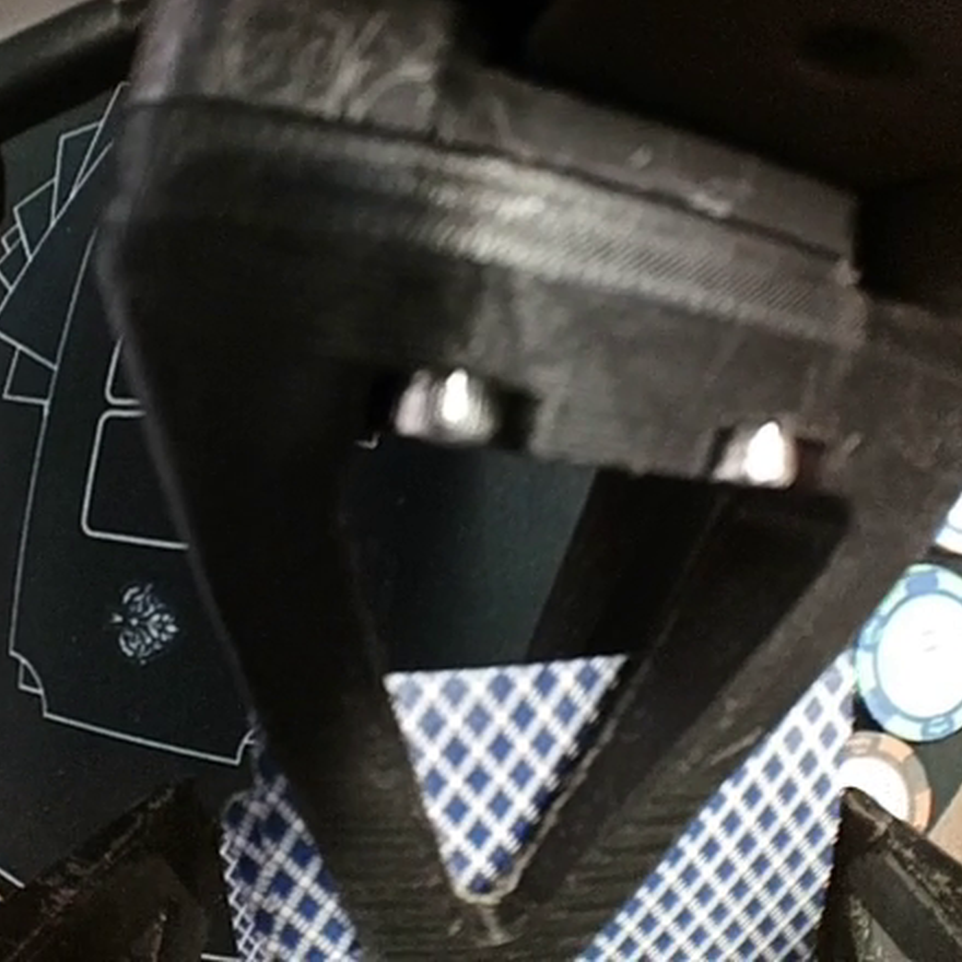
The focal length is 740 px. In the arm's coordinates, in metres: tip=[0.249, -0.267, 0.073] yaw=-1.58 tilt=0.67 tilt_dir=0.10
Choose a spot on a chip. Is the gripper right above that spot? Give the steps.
Chip: pixel (930, 643)
Where the gripper would land: (508, 841)
Gap right in the picture ~ 0.093 m
Gap up in the picture ~ 0.024 m
Picture right, in the arm's axes = (cos(yaw), sin(yaw)) = (cos(-1.58), sin(-1.58)) = (-0.009, -1.000)
Picture up, in the arm's axes = (-sin(yaw), cos(yaw)) = (1.000, -0.009)
Move = gap right * picture right + gap up * picture up = 0.093 * (-0.009, -1.000) + 0.024 * (1.000, -0.009) = (0.023, -0.093) m
New position = tip + move = (0.249, -0.267) + (0.023, -0.093) = (0.272, -0.360) m
Distance to move = sqrt(0.023**2 + (-0.093)**2) = 0.096 m
Lined up (within 0.02 m)? 0.096 >= 0.02, so no
